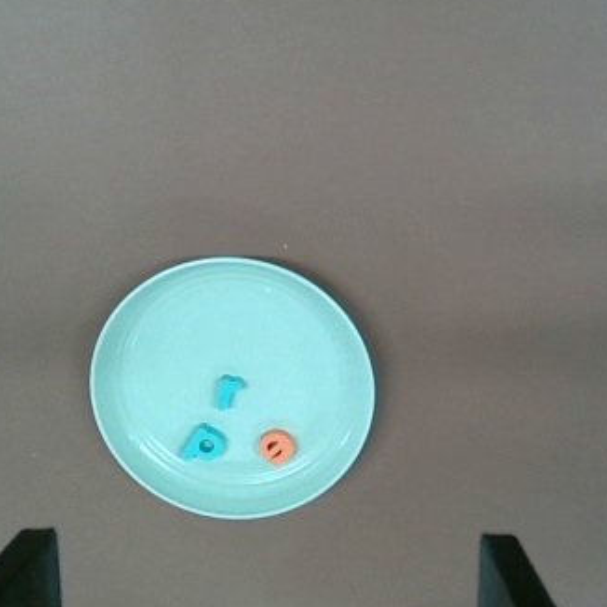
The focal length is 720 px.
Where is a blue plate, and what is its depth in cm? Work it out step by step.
Position in the image: (233, 332)
Edges: (92, 388), (373, 388)
Size in the image = 373 − 92 = 281 px
True size ≈ 19.6 cm
Depth = focal length × true size ÷ size in the image = 720 × 19.6 ÷ 281 = 50.2 cm
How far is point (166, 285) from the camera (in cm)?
48.9
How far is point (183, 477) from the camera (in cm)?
53.2
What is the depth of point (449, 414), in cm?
52.2
